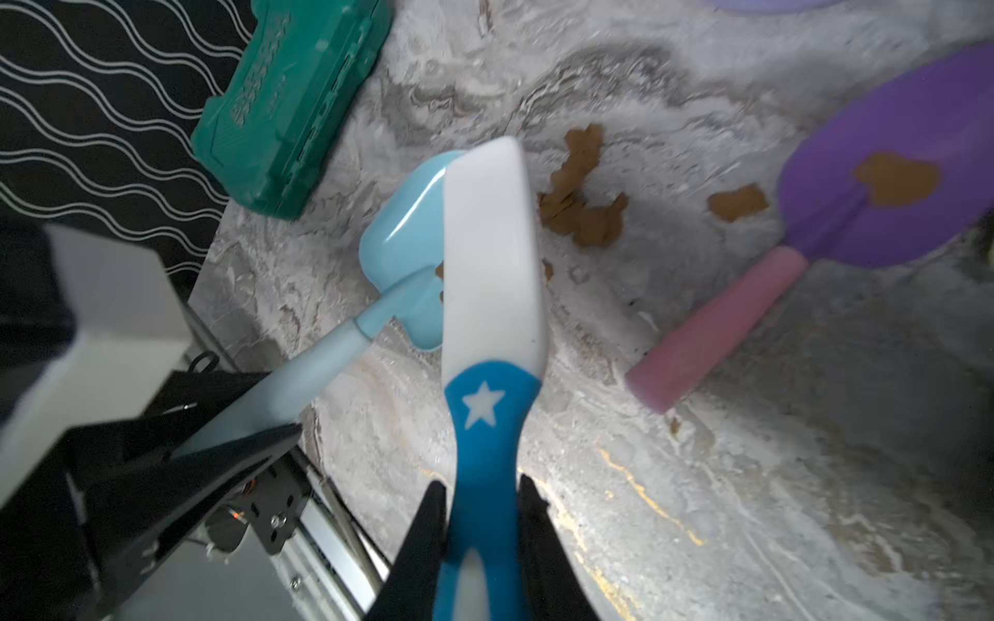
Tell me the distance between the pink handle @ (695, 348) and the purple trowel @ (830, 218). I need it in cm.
9.4 cm.
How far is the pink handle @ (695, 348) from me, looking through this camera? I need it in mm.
173 mm.
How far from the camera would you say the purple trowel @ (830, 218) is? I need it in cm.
17.7 cm.
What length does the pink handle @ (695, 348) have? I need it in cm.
10.5 cm.
